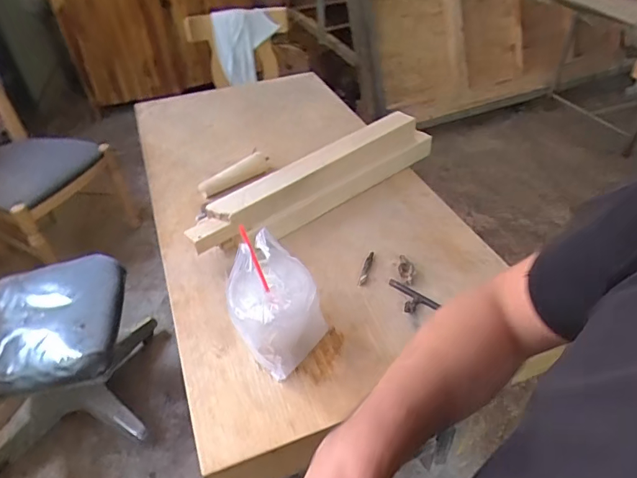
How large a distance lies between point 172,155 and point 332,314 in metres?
0.75

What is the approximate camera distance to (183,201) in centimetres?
112.0

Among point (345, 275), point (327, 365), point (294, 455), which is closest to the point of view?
point (294, 455)

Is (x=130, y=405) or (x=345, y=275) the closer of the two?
(x=345, y=275)

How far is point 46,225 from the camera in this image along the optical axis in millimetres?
2451

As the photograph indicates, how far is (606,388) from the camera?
0.23 meters

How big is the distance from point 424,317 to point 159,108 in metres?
1.21

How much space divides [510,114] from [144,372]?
7.373ft

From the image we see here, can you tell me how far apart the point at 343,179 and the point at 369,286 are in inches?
9.92

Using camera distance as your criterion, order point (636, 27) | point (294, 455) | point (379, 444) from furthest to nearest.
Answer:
point (636, 27) → point (294, 455) → point (379, 444)

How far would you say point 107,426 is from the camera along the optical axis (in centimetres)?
146.9

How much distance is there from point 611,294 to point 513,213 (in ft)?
6.56

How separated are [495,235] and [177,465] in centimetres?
156.0

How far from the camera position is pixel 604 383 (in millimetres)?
227

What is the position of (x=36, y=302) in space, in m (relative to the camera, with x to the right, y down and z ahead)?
(-0.835, 0.188, 1.349)

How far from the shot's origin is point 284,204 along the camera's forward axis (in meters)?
0.92

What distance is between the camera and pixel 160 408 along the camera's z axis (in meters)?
1.54

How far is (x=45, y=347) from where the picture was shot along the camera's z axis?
51.81 inches

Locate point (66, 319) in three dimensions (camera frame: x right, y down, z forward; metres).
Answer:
(-0.723, 0.230, 1.307)

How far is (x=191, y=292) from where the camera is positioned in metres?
0.84

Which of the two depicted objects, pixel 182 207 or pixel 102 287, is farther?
pixel 102 287

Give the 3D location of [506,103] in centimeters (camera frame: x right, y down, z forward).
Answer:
(104.6, -75.2, 253.9)

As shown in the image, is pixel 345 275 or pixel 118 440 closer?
pixel 345 275
